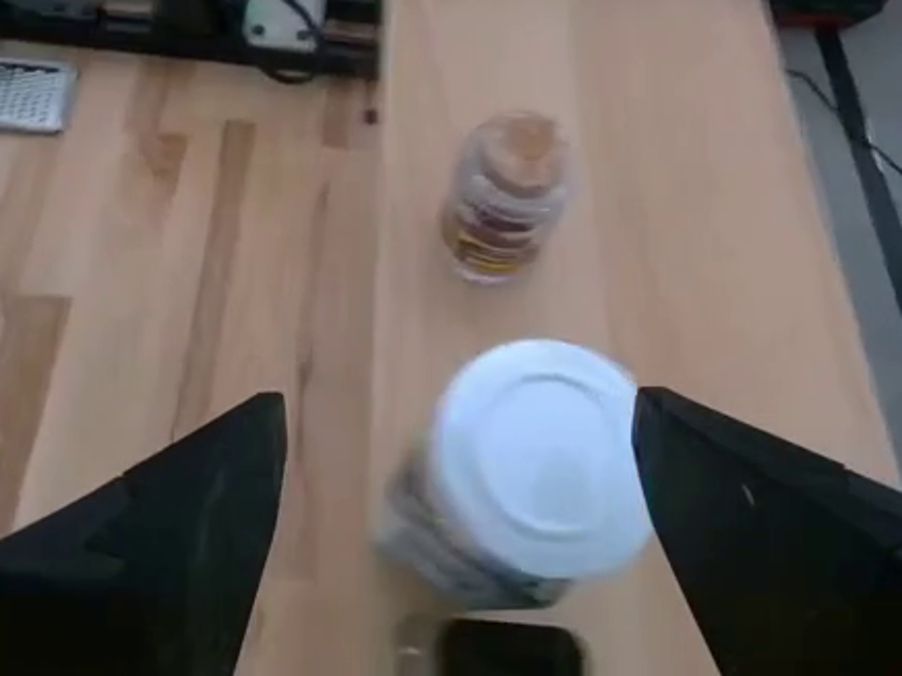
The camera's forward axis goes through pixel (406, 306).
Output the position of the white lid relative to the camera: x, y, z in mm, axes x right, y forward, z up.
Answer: (24, 124, -28)
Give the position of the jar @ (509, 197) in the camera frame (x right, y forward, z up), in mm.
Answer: (35, 216, 35)
